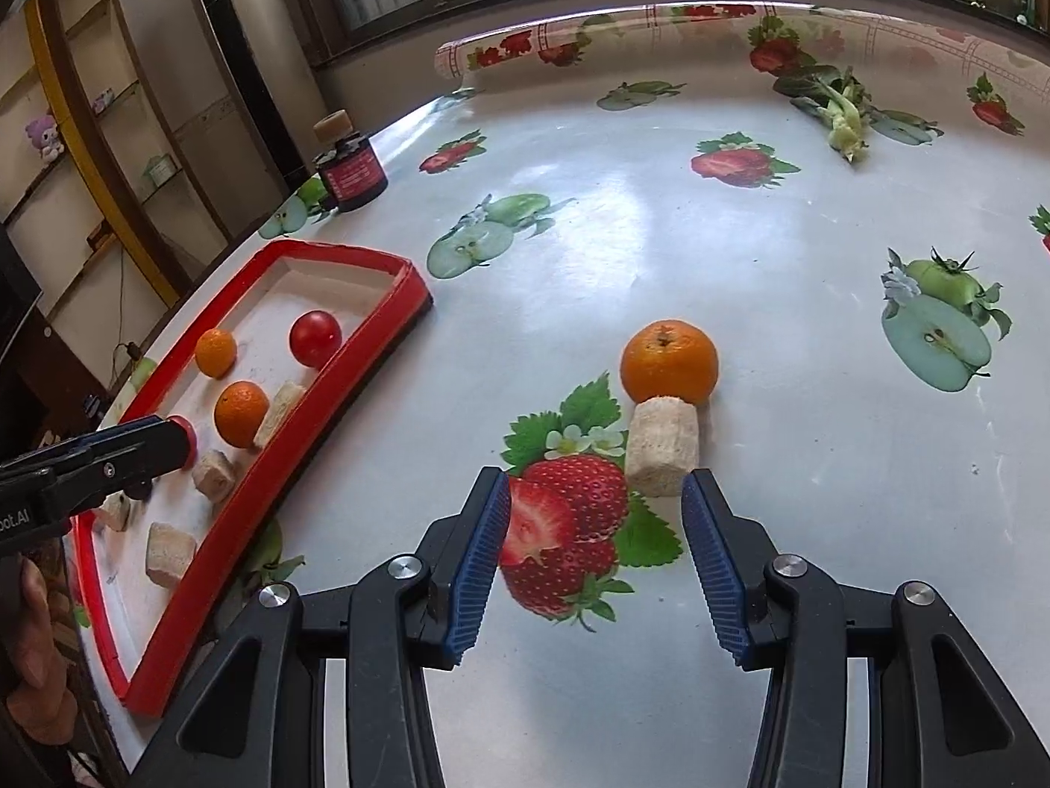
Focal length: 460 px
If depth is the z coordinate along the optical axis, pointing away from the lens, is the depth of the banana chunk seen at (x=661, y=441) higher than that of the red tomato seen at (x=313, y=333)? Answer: no
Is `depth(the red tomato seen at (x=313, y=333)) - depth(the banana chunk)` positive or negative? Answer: positive
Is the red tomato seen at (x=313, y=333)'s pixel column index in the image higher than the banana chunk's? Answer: no
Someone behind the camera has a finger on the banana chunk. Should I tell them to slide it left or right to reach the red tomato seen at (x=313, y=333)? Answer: left
